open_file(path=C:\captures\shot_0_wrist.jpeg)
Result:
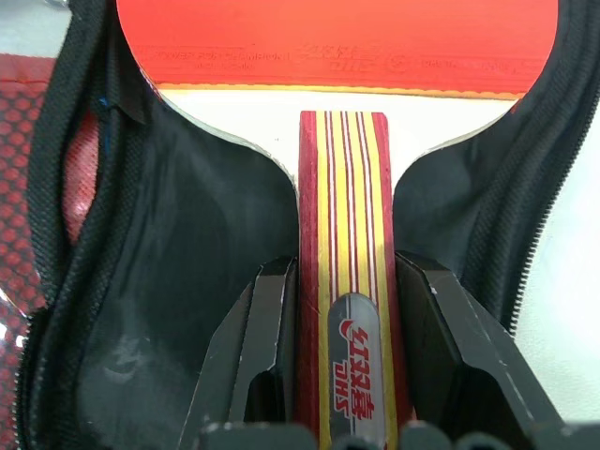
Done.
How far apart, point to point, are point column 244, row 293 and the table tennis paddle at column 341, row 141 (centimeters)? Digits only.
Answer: 5
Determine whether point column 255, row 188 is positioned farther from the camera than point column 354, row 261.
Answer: Yes.
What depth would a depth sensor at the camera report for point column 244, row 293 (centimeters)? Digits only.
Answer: 8
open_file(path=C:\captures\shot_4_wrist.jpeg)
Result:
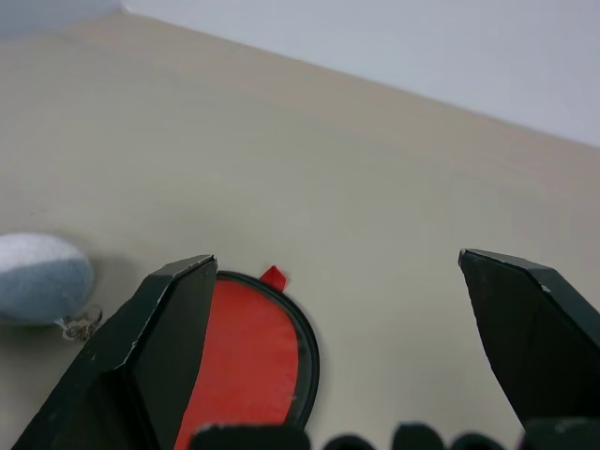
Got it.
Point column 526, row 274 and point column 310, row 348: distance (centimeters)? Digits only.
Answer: 21
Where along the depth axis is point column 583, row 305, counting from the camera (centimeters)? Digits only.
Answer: 7
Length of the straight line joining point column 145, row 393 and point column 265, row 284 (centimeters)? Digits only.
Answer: 24
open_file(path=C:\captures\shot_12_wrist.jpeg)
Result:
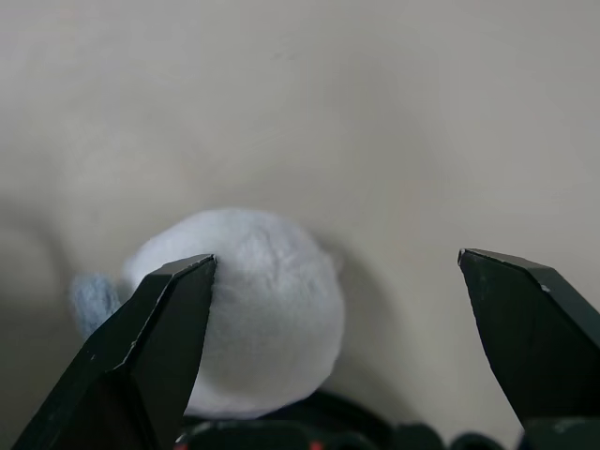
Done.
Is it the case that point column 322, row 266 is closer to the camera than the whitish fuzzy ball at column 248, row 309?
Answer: No.
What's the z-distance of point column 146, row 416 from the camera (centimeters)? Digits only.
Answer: 6
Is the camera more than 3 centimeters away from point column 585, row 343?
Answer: Yes.
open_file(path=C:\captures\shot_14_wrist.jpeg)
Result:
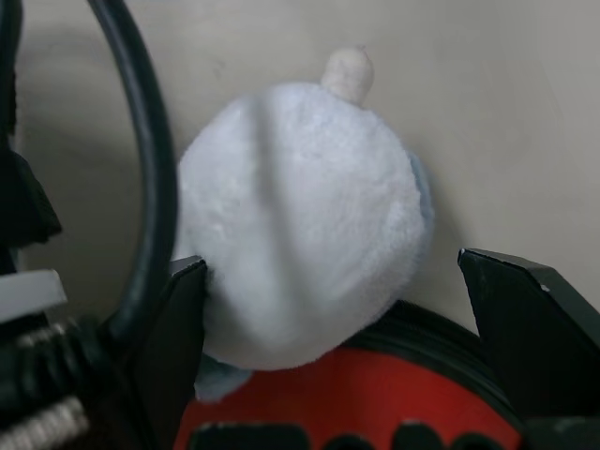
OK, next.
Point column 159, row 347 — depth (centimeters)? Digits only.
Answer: 7
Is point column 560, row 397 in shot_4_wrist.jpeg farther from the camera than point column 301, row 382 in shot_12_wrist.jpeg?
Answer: No.
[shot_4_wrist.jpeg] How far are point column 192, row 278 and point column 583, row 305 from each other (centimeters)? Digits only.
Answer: 8
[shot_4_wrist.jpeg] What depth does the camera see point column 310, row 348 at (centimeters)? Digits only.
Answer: 27
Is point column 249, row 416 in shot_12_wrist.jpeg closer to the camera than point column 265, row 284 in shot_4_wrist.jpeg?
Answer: Yes.
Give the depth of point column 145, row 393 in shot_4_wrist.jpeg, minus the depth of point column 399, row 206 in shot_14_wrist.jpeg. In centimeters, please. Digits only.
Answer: -3
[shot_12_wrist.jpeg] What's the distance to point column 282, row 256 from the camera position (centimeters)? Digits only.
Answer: 11
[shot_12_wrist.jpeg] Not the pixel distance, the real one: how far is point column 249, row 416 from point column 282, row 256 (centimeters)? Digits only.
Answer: 5
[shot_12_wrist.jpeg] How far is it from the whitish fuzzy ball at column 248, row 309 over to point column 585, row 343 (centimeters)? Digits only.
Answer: 7
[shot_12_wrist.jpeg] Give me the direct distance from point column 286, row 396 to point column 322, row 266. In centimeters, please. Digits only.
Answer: 4
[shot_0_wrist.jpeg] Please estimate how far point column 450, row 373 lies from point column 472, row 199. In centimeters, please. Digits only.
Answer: 8
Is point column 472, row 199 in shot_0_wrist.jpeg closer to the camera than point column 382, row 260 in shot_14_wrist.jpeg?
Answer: No.
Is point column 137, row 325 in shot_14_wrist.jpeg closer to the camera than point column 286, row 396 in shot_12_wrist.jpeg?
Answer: Yes.
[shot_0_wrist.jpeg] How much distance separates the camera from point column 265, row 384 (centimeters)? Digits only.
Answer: 6
